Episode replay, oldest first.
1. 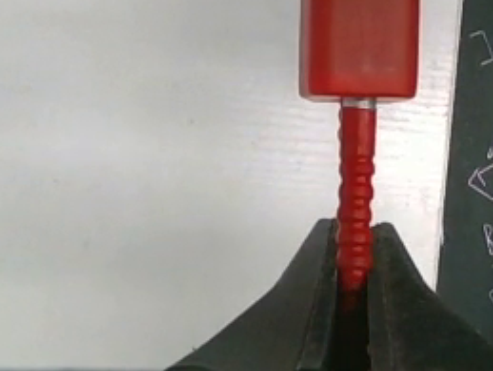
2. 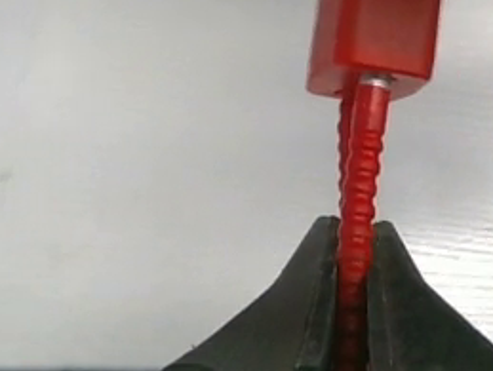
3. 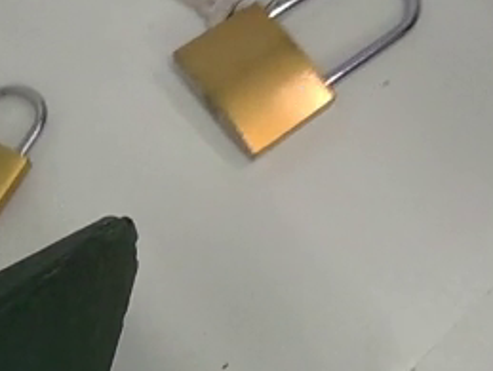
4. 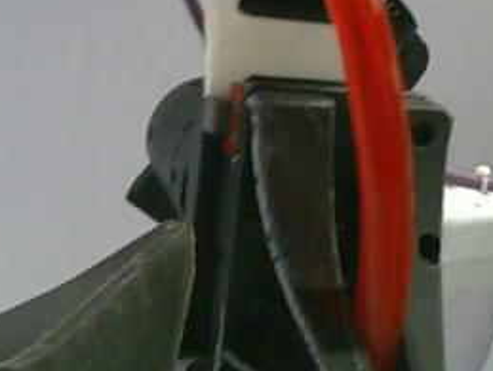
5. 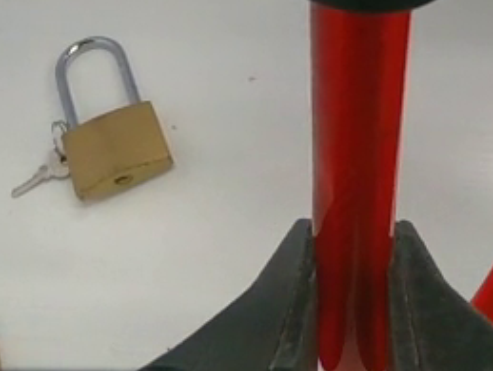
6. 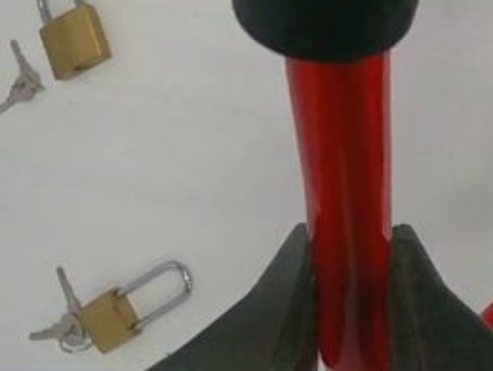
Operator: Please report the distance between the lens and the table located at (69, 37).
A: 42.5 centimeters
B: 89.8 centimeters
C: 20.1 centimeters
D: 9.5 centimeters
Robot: A: 42.5 centimeters
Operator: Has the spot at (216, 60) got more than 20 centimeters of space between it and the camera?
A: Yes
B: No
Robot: A: Yes
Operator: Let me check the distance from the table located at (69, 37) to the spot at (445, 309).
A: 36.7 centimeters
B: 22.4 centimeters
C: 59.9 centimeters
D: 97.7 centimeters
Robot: A: 36.7 centimeters
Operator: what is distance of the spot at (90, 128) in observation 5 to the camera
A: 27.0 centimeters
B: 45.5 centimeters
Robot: B: 45.5 centimeters
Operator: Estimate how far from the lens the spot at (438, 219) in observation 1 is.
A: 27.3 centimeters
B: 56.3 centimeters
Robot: A: 27.3 centimeters
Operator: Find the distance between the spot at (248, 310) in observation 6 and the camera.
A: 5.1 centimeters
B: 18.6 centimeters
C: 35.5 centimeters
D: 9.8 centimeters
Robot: D: 9.8 centimeters
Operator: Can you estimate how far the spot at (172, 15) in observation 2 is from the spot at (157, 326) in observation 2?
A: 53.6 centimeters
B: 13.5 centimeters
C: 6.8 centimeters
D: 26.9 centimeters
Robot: B: 13.5 centimeters
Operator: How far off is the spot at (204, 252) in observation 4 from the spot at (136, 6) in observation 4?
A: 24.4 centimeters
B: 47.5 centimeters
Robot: B: 47.5 centimeters
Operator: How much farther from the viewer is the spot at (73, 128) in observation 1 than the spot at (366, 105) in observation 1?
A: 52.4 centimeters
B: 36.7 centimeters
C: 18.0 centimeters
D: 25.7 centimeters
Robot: C: 18.0 centimeters
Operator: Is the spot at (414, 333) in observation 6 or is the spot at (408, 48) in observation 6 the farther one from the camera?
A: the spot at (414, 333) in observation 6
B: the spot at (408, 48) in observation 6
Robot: B: the spot at (408, 48) in observation 6
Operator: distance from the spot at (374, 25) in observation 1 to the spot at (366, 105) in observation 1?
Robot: 1.3 centimeters
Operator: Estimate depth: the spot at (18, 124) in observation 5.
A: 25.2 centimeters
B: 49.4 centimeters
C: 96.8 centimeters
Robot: B: 49.4 centimeters
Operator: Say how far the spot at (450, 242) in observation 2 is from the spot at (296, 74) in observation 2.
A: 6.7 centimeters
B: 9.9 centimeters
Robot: B: 9.9 centimeters
